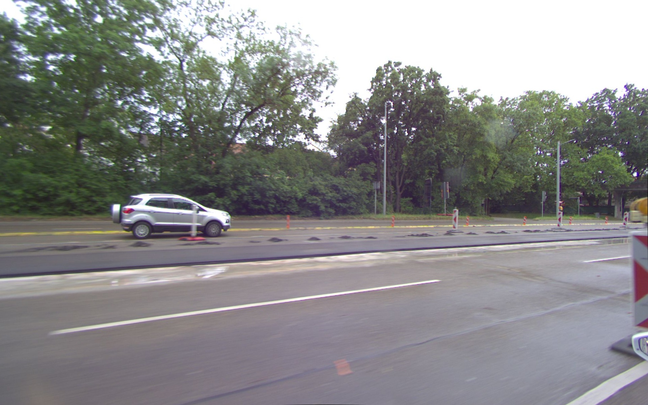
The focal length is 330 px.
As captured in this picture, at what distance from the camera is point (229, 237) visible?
12.4 meters

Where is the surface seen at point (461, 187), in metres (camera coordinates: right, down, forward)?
(15.02, -1.92, 36.92)

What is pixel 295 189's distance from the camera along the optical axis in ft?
86.6

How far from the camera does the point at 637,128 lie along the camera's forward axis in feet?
192

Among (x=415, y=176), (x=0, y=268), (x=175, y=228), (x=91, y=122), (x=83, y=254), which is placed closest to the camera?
(x=0, y=268)

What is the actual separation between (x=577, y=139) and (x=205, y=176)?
7038 centimetres

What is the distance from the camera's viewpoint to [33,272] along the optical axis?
662 centimetres

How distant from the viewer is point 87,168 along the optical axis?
67.8 ft

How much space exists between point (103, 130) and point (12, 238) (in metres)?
11.3

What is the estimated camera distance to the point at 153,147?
2894 centimetres

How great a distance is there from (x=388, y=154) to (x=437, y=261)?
29322 millimetres

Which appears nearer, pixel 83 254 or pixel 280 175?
pixel 83 254

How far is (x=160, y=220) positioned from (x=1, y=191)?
44.8 feet

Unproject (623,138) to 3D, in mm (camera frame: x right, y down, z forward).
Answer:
(51413, -11081, 57586)

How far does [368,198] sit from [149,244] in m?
23.9

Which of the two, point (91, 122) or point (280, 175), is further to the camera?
point (280, 175)

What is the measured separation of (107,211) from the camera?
1156 centimetres

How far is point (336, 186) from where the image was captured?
92.1 feet

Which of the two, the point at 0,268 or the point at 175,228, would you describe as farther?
the point at 175,228

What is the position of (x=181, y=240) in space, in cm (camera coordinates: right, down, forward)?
(-487, 115, 1113)

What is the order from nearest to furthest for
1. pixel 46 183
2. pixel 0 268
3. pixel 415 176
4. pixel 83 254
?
pixel 0 268
pixel 83 254
pixel 46 183
pixel 415 176

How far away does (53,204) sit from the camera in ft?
63.1

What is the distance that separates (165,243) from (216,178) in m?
12.7
